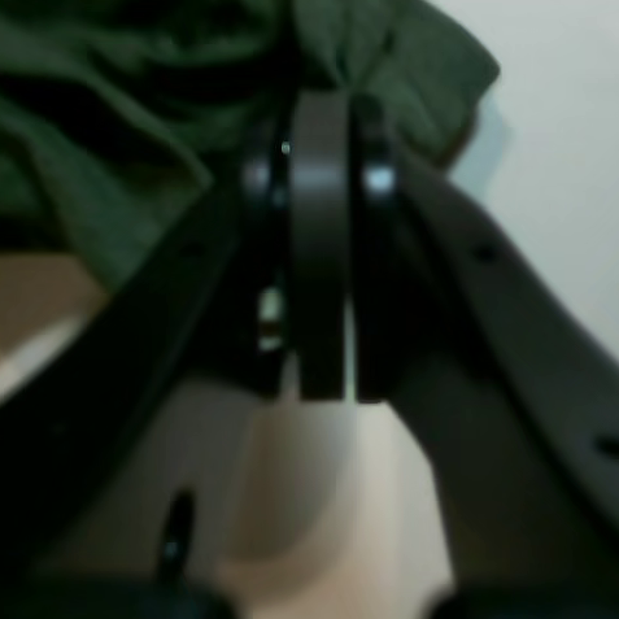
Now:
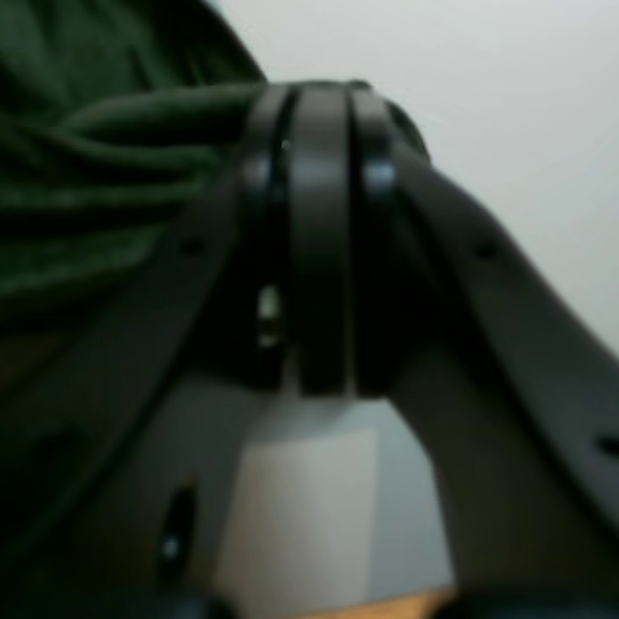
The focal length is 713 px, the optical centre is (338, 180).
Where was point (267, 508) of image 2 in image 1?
hidden
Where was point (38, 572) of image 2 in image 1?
on the gripper
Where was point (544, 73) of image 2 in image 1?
out of view
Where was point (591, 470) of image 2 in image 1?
on the gripper
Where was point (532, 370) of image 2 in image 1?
on the gripper
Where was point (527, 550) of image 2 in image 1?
on the gripper
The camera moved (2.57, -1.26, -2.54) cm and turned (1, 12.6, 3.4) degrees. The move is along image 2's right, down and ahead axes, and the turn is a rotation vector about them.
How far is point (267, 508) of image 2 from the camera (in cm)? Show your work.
Match in image 1: hidden, so can't triangulate
Depth by eye ≈ 19.0 cm
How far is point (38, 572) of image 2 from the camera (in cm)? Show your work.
Match in image 1: it moves with the camera, so can't triangulate
Depth by eye ≈ 4.5 cm
